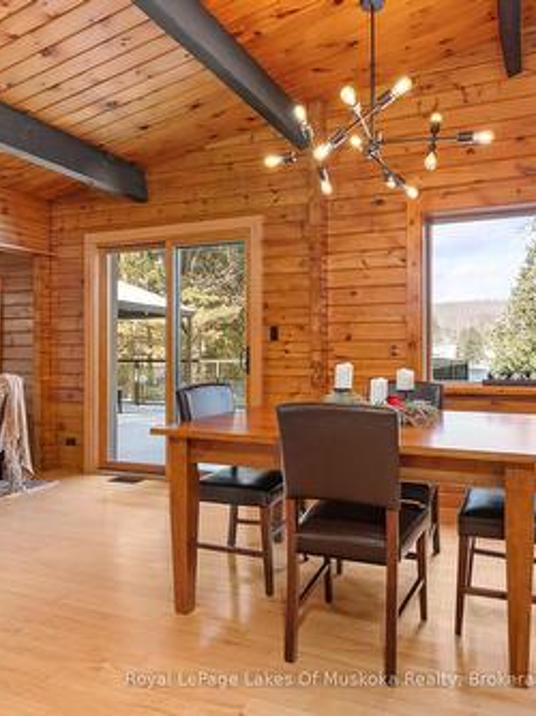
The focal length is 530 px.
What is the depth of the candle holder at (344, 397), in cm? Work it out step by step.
Endpoints: (322, 398), (366, 400)
Physical size ~ 20.6 cm
Size in pixels = sqrt((366 - 322)**2 + (400 - 398)**2) = 44 px
Distance from the camera = focal length * physical size / size in pixels = 530 * 20.6 / 44 = 248.1 cm
